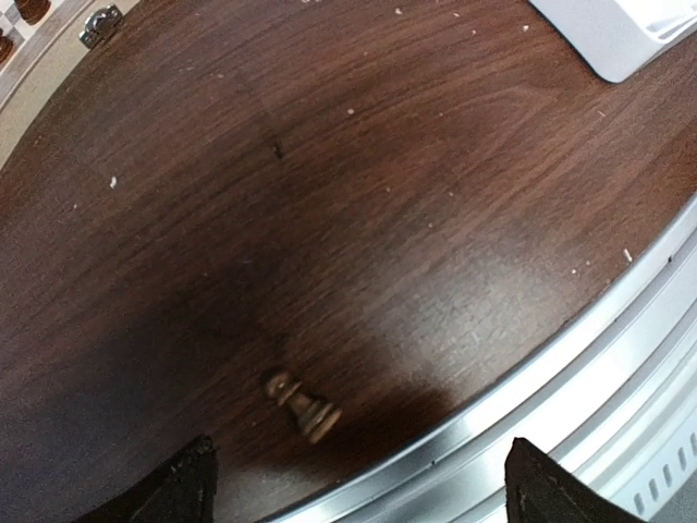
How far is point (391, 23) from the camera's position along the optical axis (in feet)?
0.459

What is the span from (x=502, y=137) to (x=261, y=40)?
0.113m

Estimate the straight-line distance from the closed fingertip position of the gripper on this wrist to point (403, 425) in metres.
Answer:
0.037

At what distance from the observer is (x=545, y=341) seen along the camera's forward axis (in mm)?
130

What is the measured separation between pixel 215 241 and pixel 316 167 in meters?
0.047

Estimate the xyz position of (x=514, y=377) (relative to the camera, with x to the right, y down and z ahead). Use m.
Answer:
(0.060, 0.040, 0.129)

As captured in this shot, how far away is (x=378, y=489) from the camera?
0.125 meters

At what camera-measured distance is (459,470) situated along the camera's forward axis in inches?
4.94

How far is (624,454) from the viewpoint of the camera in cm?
12.4

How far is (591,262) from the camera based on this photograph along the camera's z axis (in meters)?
0.133

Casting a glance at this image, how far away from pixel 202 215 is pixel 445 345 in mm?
104

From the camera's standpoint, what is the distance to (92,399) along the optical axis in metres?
0.125

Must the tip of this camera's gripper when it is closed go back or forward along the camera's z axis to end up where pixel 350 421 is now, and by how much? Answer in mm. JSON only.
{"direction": "forward", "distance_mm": 34}

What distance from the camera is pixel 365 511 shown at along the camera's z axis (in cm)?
12.4

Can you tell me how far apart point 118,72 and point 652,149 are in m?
0.272

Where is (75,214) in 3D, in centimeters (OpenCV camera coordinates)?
(-12.8, -2.7, 13.1)

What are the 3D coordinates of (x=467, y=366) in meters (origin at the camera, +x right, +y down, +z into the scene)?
(0.040, 0.035, 0.129)

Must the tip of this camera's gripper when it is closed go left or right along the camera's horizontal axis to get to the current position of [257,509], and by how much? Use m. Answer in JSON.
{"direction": "left", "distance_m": 0.042}

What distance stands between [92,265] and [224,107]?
8.8 cm

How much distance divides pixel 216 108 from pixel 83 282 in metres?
0.095

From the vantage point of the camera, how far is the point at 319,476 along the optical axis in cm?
12.5

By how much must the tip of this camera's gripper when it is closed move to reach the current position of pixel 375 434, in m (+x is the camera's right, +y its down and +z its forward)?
(0.005, 0.007, 0.034)
